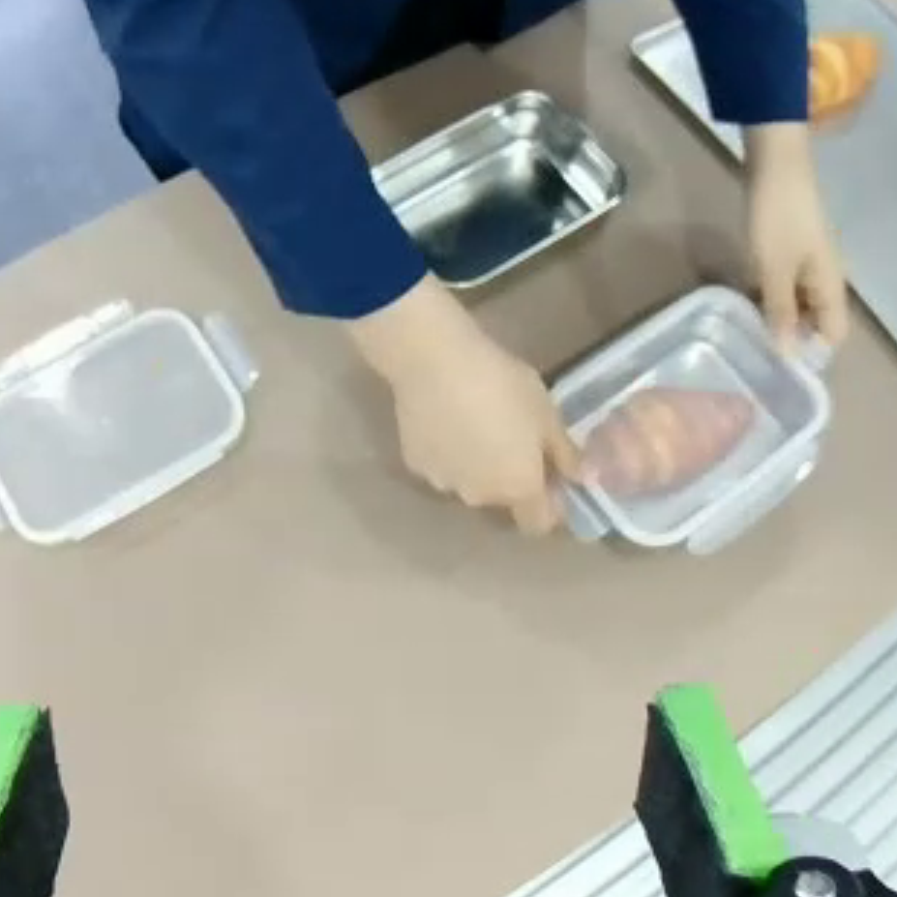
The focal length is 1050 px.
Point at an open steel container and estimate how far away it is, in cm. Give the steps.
Location: (500, 187)
Endpoints: (465, 120), (541, 250)
Size in the image = √((541 - 465)² + (250 - 120)²) = 151 px
Real size ≈ 11.9 cm
Depth = focal length · real size / size in the image = 1050 · 11.9 / 151 = 82.7 cm
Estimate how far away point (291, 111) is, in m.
0.569
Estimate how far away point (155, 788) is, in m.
0.655
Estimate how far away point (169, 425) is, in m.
0.749
